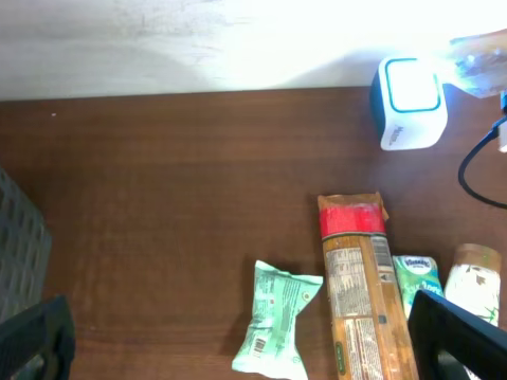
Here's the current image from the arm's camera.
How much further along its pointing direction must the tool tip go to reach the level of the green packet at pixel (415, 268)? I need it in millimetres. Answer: around 269 millimetres
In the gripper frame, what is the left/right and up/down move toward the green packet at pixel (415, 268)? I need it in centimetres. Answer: 21.3 centimetres to the right, 20.2 centimetres down
